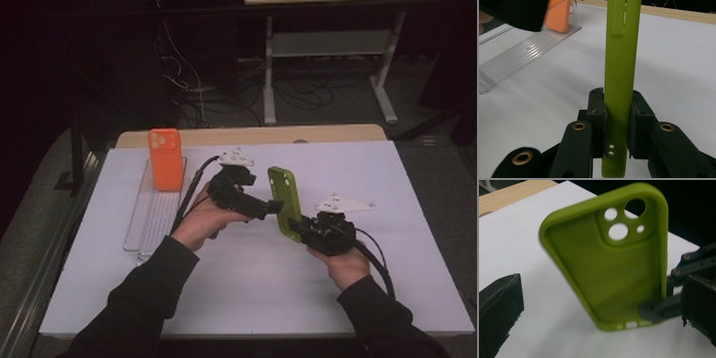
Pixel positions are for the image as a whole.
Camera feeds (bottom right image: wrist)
Prompt: the spot at (608, 268) or the spot at (498, 207) nearer to camera
Response: The spot at (608, 268).

Prompt: depth of the spot at (591, 267)
Use centimeters. Roughly is fine.
Response: 13 cm.

Prompt: The green case at (615, 261) is how far from the camera in centimeters? Roughly is fine.
Response: 13 cm.

Prompt: How far away from the viewer does the spot at (529, 256) sit in centimeters? Roughly is fine.
Response: 27 cm.

Prompt: The spot at (566, 195) and the spot at (492, 248): which one is nearer to the camera?
Response: The spot at (492, 248).

Prompt: From the viewpoint of this shot, is the spot at (677, 195) under 30 cm away?
Response: No.

